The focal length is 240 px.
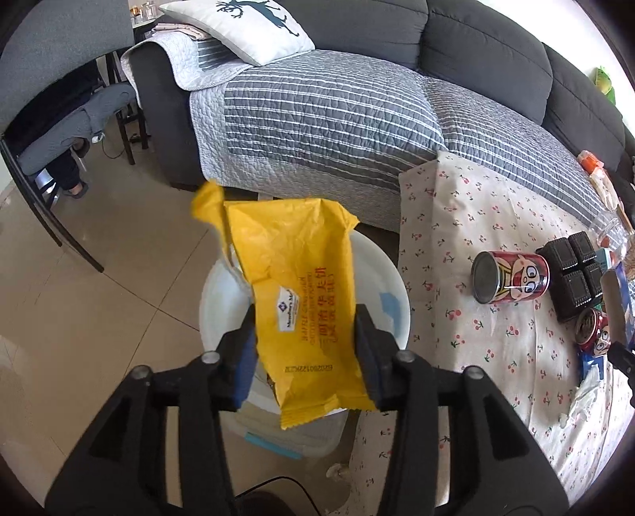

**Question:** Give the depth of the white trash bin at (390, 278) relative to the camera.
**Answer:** 22.0 centimeters.

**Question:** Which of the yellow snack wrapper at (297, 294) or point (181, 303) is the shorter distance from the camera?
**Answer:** The yellow snack wrapper at (297, 294).

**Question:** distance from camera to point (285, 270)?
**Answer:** 11.2 centimeters.

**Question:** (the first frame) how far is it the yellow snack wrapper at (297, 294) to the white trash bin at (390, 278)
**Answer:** 13.6 centimeters.

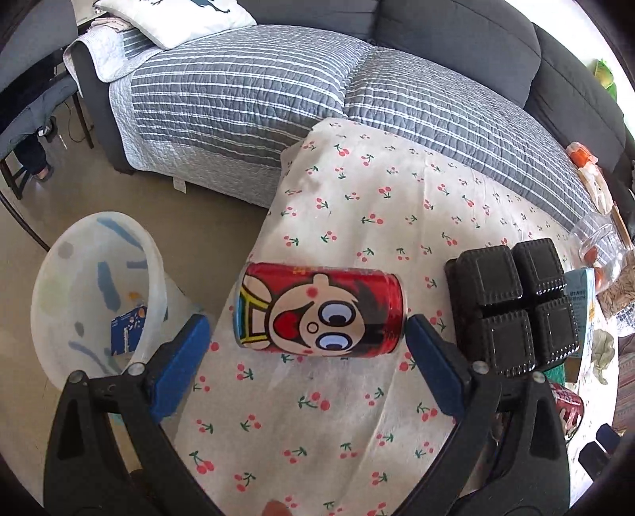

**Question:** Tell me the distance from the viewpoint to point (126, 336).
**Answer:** 24.6 centimeters.

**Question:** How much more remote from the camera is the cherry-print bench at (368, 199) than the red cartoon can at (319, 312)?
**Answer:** 11.0 centimeters.

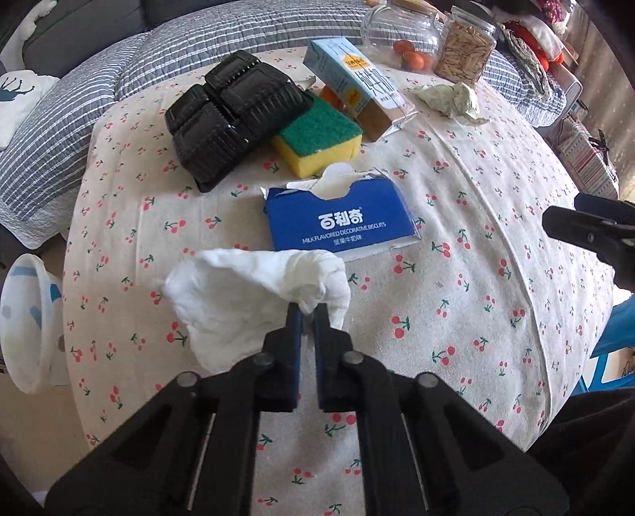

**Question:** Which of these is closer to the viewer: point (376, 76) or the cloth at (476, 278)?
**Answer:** The cloth at (476, 278).

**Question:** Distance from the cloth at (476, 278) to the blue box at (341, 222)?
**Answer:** 11.4 centimeters.

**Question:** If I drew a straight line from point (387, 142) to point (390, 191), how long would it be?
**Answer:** 8.3 centimeters.

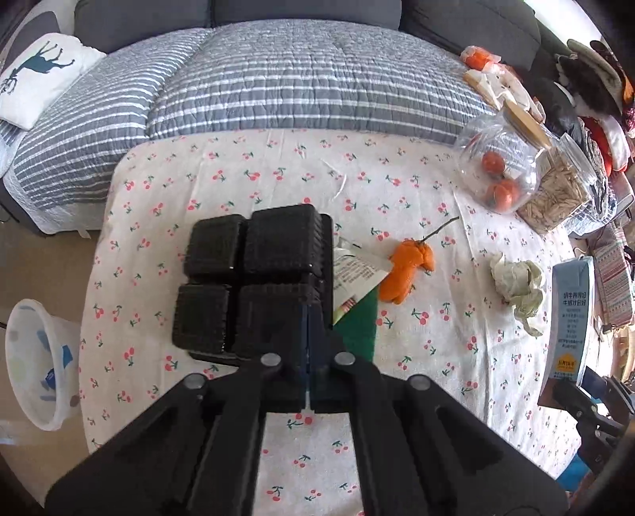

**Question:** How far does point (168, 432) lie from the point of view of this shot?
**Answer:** 4.6 centimeters.

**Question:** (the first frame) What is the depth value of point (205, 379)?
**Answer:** 6.4 centimeters.

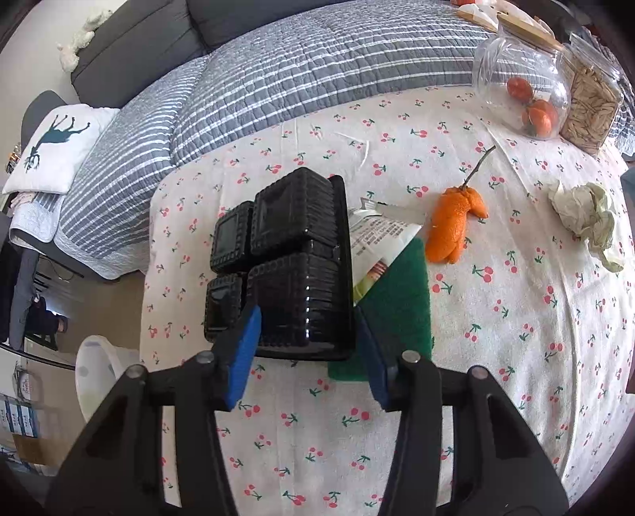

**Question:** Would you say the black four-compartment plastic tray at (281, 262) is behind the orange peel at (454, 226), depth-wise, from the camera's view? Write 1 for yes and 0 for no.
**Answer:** 0

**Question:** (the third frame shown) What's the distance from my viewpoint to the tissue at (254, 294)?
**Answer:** 12.2 centimeters.

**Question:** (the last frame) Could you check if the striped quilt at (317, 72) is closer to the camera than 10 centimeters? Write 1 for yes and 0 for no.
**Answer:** 0

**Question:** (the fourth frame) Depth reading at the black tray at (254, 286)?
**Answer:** 14.0 centimeters.

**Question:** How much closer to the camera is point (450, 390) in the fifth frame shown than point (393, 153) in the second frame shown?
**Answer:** 19.1 centimeters.

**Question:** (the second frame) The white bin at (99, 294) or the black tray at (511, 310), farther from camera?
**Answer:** The white bin.

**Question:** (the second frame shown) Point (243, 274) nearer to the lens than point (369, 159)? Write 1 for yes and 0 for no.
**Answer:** 1

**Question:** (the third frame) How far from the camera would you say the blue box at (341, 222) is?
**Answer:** 14.9 centimeters.

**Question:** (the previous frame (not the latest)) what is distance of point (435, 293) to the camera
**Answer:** 20.6 centimeters.

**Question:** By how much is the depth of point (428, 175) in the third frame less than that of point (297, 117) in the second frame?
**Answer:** 11.8 centimeters.

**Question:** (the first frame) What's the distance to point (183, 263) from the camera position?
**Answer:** 58.3 centimeters.

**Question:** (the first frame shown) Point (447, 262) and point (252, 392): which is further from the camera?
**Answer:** Point (447, 262).

